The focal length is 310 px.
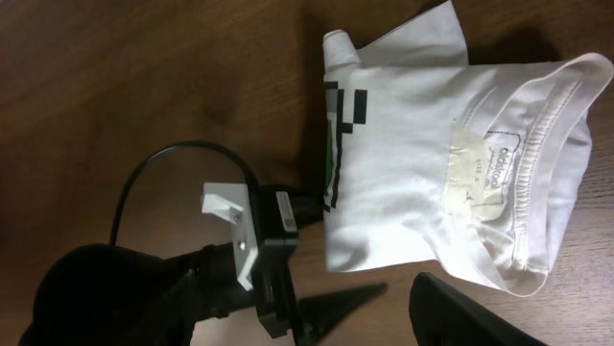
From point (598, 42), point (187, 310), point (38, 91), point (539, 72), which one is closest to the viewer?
point (187, 310)

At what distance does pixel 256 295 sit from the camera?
0.752 feet

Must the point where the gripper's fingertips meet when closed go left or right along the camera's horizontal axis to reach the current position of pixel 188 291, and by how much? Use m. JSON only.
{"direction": "left", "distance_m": 0.033}

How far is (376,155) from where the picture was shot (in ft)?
0.835

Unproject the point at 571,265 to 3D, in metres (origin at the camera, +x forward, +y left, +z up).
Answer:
(0.283, -0.245, -0.086)

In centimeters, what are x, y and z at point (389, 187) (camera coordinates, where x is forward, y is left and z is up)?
(25.7, -7.0, -1.3)

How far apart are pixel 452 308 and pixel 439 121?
196 millimetres

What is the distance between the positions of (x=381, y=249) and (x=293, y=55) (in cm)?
20.2

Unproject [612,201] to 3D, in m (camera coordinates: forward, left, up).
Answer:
(0.262, -0.262, -0.025)

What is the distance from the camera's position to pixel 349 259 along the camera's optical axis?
276 mm

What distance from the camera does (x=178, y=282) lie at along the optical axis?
0.270ft

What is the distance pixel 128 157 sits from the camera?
15.58 inches

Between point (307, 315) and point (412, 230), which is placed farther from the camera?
point (412, 230)

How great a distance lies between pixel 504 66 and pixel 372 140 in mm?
110

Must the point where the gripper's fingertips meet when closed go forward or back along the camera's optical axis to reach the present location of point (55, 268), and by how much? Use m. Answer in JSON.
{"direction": "forward", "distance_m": 0.078}

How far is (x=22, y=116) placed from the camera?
43.2cm

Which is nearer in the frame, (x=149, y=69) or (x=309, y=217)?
(x=309, y=217)

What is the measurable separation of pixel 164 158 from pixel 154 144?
20mm

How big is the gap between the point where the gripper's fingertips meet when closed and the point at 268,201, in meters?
0.114

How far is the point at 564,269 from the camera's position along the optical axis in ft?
0.935

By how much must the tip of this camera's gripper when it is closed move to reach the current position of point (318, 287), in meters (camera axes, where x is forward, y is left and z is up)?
(0.267, -0.017, -0.100)

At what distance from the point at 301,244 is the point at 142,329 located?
0.296 m

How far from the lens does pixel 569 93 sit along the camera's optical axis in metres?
0.209

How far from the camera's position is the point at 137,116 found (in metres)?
0.377

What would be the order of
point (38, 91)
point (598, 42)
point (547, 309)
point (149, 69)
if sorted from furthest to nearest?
point (38, 91) > point (149, 69) > point (547, 309) > point (598, 42)

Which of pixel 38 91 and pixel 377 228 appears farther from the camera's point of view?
pixel 38 91

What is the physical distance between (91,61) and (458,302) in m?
0.455
